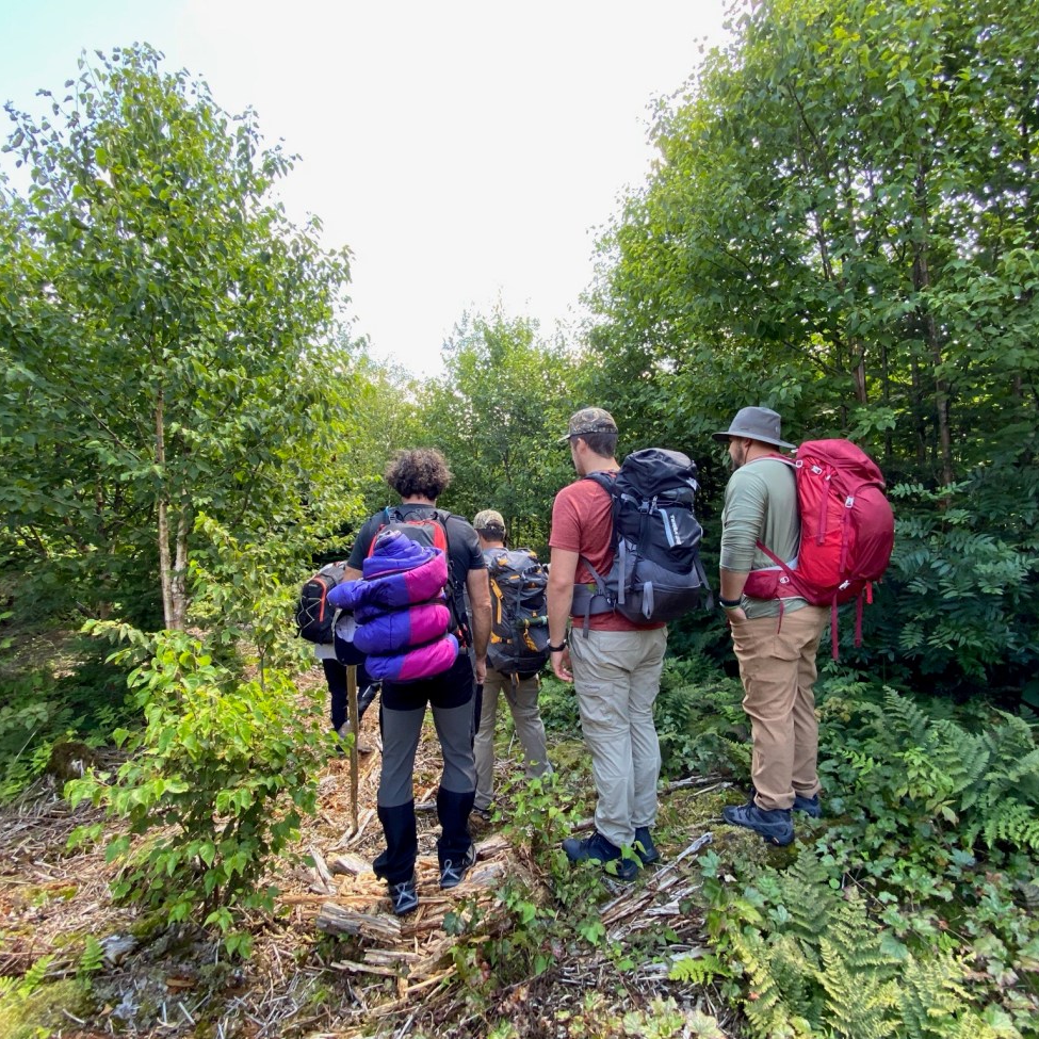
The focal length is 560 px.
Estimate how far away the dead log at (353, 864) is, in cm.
327.5
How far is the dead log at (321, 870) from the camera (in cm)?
315.2
